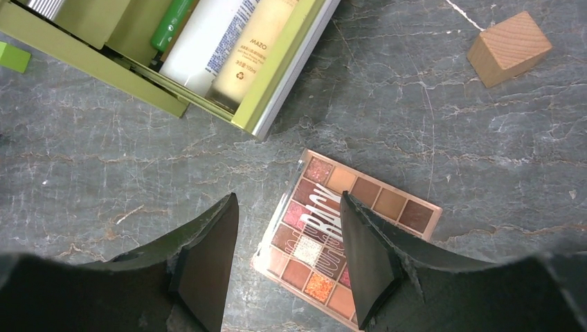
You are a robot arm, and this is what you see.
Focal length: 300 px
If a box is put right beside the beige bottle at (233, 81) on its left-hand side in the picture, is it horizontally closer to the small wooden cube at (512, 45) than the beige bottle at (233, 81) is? no
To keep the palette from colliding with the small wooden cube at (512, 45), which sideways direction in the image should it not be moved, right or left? right
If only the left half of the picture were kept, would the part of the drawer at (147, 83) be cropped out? no
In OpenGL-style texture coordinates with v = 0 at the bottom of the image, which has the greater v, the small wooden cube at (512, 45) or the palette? the small wooden cube
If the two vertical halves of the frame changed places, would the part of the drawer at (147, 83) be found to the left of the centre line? no
